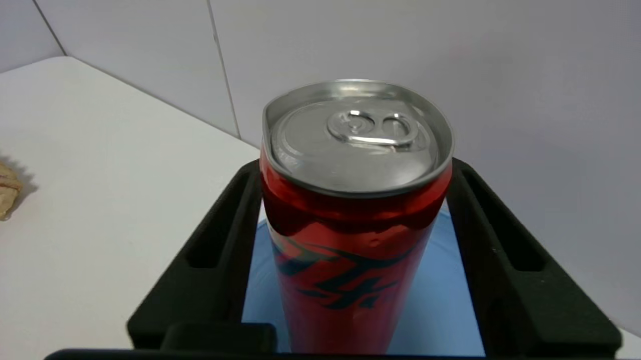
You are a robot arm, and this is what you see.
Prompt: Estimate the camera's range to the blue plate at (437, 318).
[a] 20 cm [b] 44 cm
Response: a

